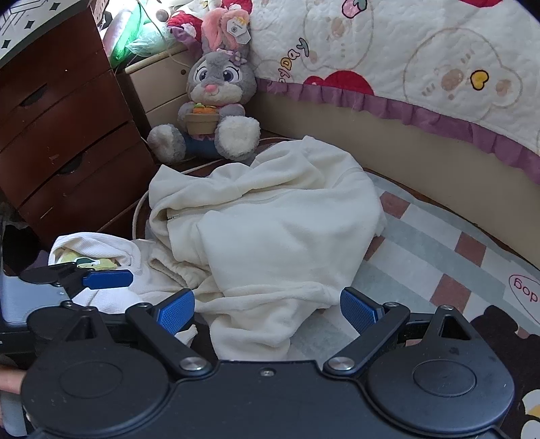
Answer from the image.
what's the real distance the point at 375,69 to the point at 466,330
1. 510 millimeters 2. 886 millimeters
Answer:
1
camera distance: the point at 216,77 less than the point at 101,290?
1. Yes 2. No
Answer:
2
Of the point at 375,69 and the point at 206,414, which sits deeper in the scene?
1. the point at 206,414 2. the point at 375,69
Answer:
2
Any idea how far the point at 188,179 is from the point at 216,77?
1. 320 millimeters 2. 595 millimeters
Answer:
1
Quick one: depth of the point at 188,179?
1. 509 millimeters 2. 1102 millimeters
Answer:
1
